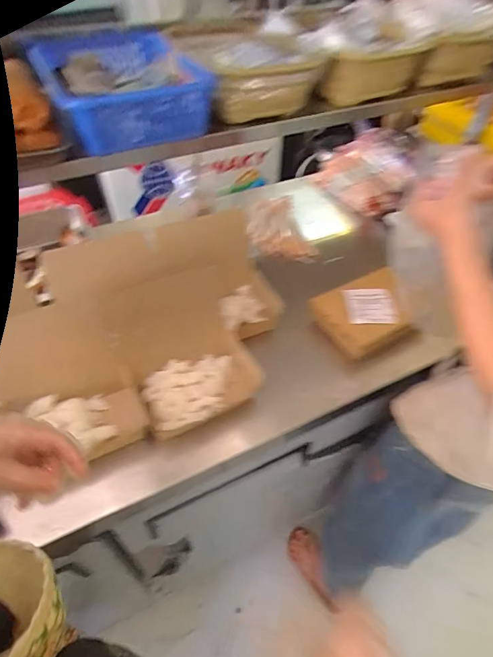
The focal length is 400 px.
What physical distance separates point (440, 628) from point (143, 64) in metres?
1.570

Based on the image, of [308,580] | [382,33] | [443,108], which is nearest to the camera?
[382,33]

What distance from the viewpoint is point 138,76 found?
2.178 feet

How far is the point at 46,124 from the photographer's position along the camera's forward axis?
56.9 cm

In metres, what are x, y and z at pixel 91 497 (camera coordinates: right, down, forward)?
(-0.212, 0.231, 0.552)

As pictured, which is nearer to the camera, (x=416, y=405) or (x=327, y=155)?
(x=416, y=405)

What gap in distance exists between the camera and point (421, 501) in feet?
2.204

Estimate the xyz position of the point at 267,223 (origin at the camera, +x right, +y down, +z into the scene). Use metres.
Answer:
(0.052, -0.260, 1.005)

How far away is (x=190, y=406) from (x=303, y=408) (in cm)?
18.8

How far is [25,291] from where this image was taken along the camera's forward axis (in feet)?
2.038

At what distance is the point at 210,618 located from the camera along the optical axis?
3.606 feet

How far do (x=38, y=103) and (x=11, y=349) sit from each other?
13.63 inches

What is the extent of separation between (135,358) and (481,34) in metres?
0.828

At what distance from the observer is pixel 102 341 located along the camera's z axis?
639mm

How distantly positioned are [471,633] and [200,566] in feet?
2.573

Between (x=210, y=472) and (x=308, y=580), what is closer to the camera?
(x=210, y=472)

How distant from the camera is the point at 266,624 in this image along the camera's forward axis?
1.088 metres

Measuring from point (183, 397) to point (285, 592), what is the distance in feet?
2.689

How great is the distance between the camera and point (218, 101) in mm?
642

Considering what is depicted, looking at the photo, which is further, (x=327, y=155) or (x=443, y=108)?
(x=327, y=155)

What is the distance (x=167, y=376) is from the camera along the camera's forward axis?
2.167 feet

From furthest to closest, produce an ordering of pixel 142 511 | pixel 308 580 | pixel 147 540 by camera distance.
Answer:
pixel 308 580 → pixel 147 540 → pixel 142 511

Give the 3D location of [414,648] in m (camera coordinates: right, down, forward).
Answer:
(0.485, 0.922, 1.157)
